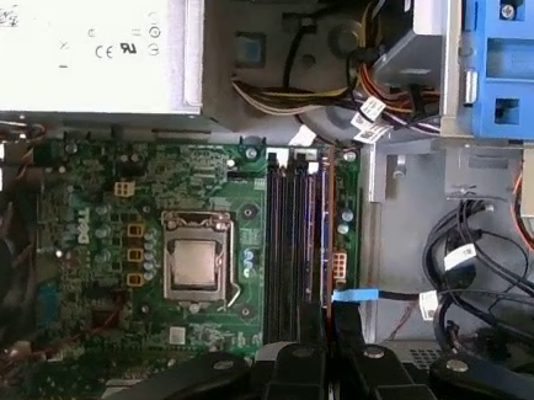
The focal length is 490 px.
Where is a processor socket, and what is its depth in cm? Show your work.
Position in the image: (197, 236)
Endpoints: (197, 212), (197, 300)
Apparent size = 300 - 212 = 88 px
Actual size ≈ 6.5 cm
Distance from the camera = focal length · actual size / apparent size = 490 · 6.5 / 88 = 36.2 cm
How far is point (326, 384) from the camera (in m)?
0.11
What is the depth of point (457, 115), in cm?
21.3
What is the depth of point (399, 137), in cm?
36.3
